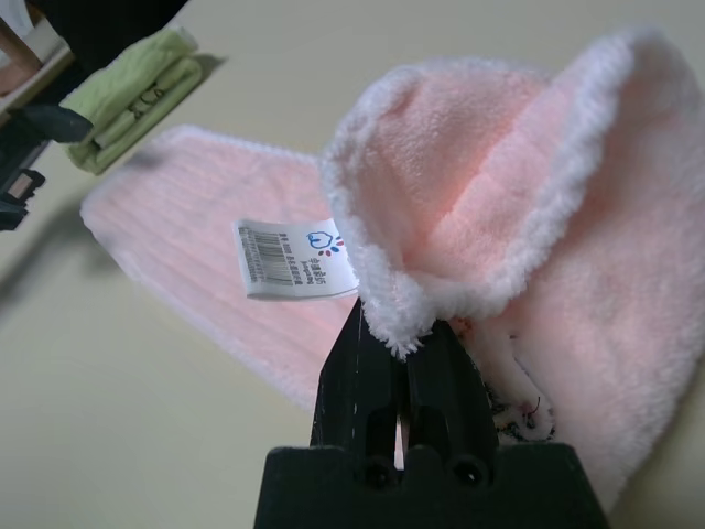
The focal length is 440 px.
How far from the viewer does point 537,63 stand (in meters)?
0.243

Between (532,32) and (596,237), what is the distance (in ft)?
0.661

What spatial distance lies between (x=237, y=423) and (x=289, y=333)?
4.6cm

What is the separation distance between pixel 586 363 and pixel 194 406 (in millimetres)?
172

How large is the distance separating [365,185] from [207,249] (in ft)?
0.552

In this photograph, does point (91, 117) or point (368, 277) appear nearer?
point (368, 277)

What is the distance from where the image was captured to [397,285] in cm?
9.9

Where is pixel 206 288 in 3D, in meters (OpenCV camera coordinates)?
(-0.079, 0.013, 0.243)

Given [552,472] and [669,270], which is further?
[669,270]

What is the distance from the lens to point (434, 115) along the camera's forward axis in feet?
0.399

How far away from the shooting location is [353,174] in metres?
0.118

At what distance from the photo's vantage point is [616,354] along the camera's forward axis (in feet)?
0.389

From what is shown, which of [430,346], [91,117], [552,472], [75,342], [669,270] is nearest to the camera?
[552,472]

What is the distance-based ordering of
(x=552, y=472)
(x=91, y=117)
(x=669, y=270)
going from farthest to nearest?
(x=91, y=117) > (x=669, y=270) > (x=552, y=472)

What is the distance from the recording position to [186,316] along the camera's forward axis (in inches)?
9.71

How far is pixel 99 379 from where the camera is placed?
25.3cm

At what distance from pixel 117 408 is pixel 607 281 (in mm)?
238

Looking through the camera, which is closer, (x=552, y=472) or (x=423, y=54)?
(x=552, y=472)

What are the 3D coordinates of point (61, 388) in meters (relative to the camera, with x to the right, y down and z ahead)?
(-0.177, 0.076, 0.264)

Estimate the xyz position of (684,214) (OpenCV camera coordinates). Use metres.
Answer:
(0.091, -0.014, 0.117)

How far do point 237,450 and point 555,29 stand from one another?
0.286 meters

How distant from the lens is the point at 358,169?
4.71 inches

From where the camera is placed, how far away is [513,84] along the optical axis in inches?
4.57
